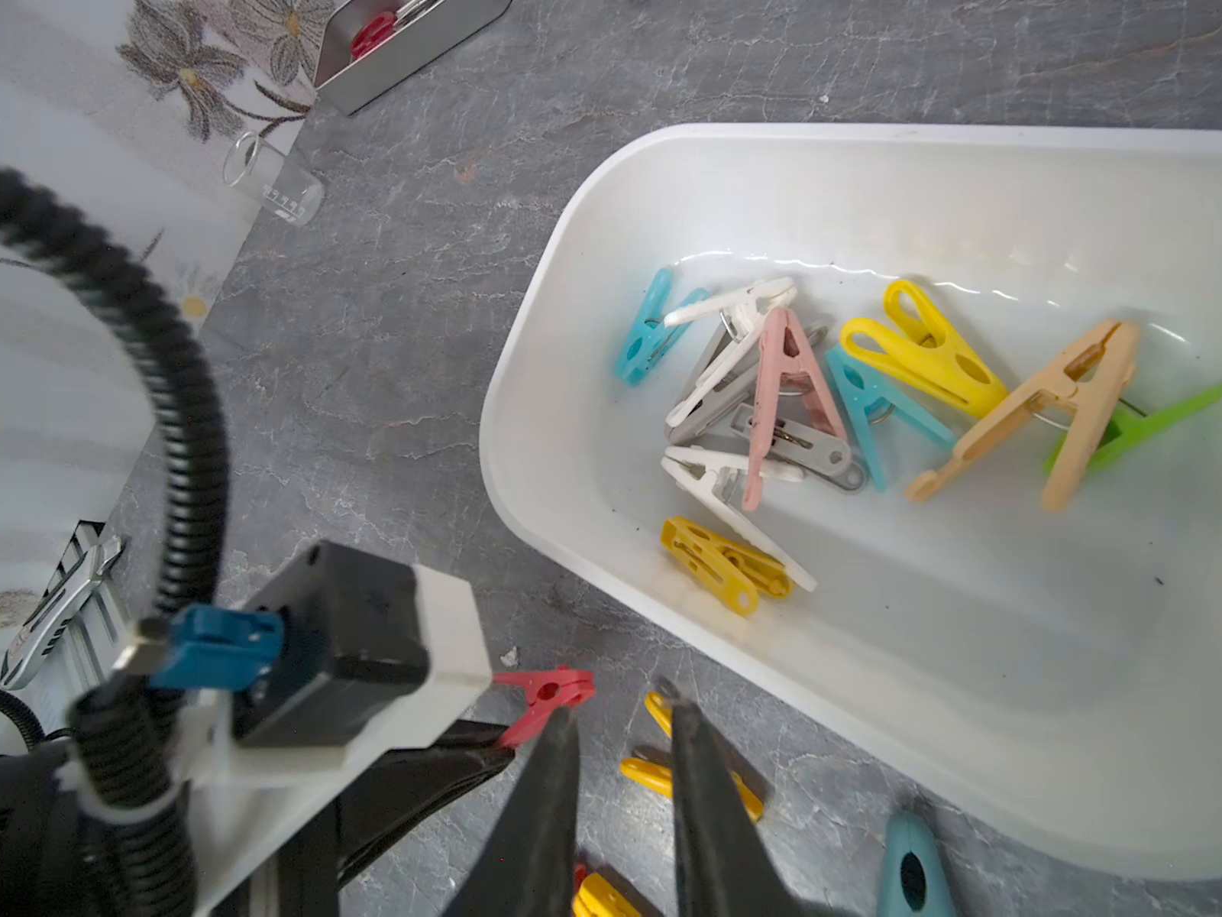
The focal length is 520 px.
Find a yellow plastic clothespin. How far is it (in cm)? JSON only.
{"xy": [926, 358], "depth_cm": 18.2}
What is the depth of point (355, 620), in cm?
10.4
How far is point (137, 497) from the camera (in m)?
0.505
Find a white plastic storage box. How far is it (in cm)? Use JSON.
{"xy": [1084, 666], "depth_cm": 15.9}
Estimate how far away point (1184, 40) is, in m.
0.190
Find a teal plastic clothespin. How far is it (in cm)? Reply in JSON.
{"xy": [870, 396], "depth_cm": 19.5}
